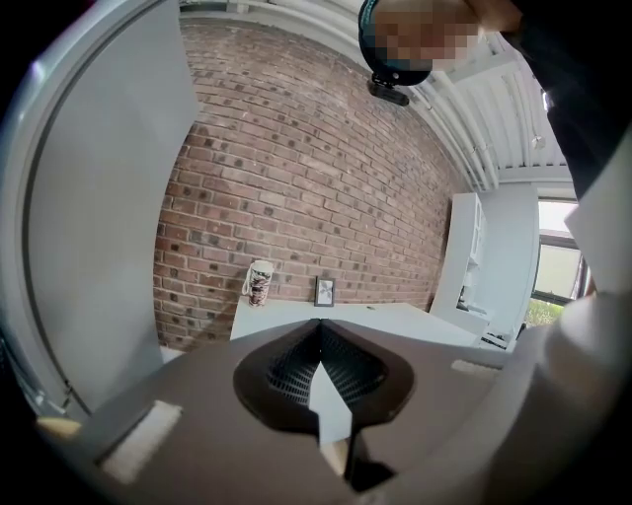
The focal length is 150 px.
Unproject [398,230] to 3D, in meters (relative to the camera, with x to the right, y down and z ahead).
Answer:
(0.558, -0.136, 0.950)

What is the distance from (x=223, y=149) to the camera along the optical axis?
0.495 meters

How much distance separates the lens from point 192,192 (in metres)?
0.477

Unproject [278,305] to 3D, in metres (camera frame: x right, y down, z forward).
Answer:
(-0.170, 0.246, 0.627)

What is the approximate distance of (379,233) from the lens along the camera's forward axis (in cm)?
88.1

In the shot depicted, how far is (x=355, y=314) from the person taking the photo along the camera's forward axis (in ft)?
2.332

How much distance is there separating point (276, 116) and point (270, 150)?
187 millimetres

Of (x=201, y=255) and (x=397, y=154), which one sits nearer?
(x=201, y=255)

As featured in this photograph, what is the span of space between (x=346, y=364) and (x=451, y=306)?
1643 millimetres

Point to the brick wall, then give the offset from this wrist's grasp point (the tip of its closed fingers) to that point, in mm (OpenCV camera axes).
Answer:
(295, 178), offset (-106, -382, 527)

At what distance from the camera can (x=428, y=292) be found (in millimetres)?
1268

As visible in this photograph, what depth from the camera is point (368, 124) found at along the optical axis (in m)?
0.747

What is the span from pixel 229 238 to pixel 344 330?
2.035 feet

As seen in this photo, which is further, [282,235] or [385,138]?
[385,138]

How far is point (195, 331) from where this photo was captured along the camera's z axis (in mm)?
537

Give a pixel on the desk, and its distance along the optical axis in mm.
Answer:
(348,316), 671 mm

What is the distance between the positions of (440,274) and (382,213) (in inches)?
46.18

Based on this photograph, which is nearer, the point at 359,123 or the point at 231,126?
the point at 231,126

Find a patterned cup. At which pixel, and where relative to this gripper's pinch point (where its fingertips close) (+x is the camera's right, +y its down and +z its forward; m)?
(260, 282), offset (-0.221, 0.069, 0.420)

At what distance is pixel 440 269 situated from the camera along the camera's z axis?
1.331 metres
